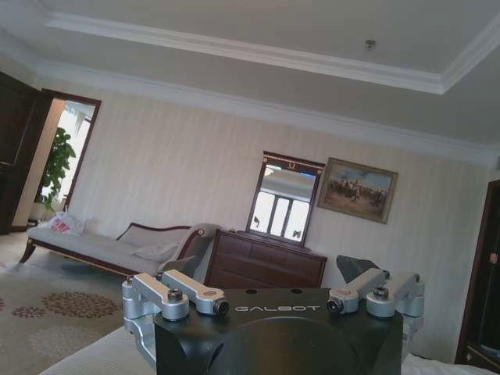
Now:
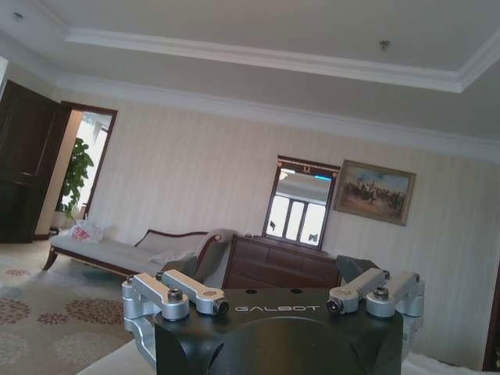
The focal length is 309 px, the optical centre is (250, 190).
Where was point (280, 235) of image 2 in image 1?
[264, 231]
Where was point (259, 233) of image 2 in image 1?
[243, 229]
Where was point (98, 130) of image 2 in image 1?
[81, 120]
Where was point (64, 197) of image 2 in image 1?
[44, 188]
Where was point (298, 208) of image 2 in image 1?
[283, 204]
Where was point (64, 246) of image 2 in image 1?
[43, 238]
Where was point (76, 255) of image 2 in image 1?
[55, 247]
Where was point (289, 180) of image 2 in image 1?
[274, 177]
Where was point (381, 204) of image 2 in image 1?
[364, 202]
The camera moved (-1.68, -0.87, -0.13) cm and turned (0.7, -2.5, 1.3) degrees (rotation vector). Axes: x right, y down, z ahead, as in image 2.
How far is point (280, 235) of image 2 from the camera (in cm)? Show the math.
Same point in image 1: (264, 231)
Lens distortion: small
Without the rotation = (264, 231) rotated by (-0.7, 2.5, -1.3) degrees = (279, 234)
Disparity in x = 279 − 280 = -1 px, too small to triangulate
Depth by eye ≈ 357.8 cm
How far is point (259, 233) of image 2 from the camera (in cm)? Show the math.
Same point in image 1: (243, 229)
Lens distortion: small
Without the rotation = (243, 229) rotated by (-0.7, 2.5, -1.3) degrees = (257, 233)
Disparity in x = 257 − 259 = -2 px, too small to triangulate
Depth by eye ≈ 363.8 cm
